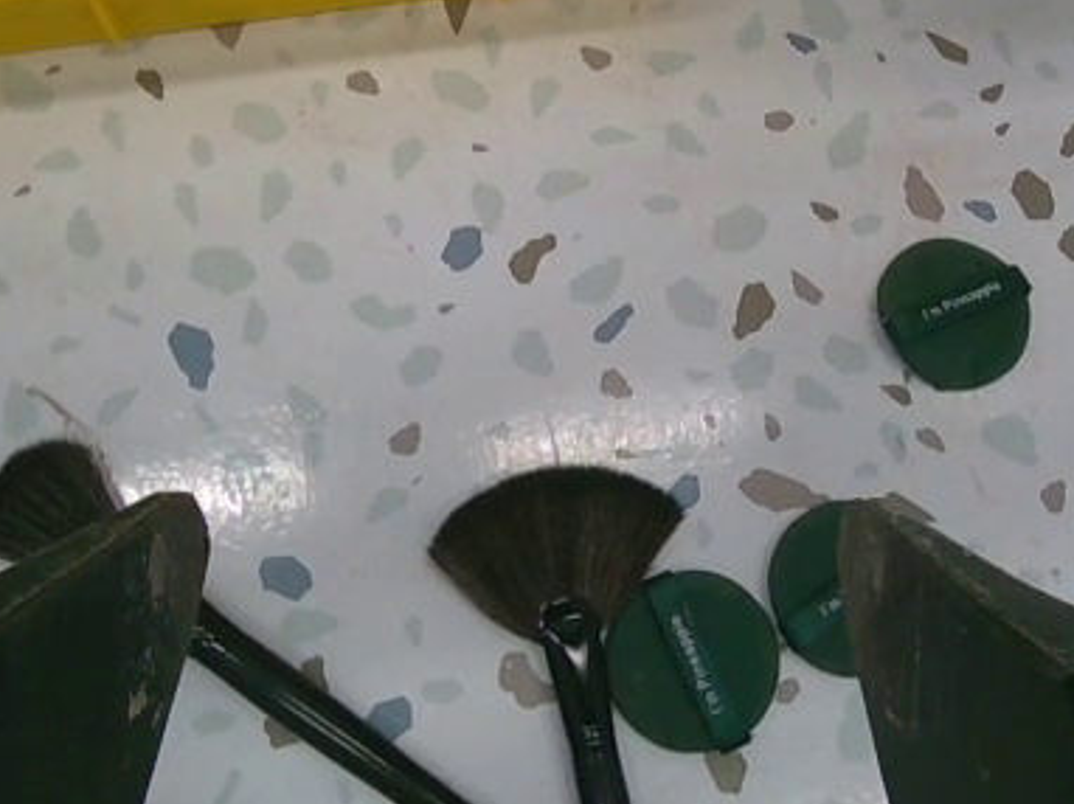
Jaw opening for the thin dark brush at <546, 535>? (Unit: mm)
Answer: Approximately 53 mm.
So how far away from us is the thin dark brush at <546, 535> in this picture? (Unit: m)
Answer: Close to 0.319 m.
